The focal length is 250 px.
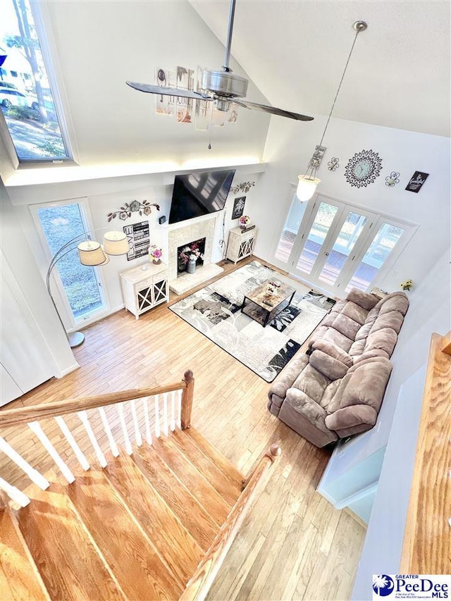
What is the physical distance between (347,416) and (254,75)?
5.29 metres

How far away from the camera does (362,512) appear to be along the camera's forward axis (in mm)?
2572

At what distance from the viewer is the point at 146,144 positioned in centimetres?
363

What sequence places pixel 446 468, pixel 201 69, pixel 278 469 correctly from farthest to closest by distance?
pixel 201 69
pixel 278 469
pixel 446 468

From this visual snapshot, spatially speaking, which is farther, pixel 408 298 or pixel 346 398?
pixel 408 298

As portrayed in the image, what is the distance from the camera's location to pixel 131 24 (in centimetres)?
284

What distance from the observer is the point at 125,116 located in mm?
3232

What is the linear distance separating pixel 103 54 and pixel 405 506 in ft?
14.7

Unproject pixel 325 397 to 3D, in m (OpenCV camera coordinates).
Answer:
(1.29, 1.25, 3.28)

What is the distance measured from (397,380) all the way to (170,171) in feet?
13.1

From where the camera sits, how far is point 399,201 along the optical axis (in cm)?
456

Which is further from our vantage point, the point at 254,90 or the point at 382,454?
the point at 254,90

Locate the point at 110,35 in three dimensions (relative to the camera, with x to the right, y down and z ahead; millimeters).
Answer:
(-1253, -2882, 2746)

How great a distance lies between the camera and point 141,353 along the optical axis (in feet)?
13.2

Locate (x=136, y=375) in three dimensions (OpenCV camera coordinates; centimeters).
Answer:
(-130, 109, 368)

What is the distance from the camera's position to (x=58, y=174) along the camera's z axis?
2.94 m

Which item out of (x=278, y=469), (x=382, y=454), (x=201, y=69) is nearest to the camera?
(x=382, y=454)

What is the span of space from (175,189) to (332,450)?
175 inches

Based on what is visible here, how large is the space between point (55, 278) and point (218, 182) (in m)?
3.26

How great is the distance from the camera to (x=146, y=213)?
416cm

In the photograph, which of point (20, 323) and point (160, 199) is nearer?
point (20, 323)

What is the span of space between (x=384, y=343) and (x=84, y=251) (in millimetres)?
3981

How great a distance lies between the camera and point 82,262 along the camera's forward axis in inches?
116
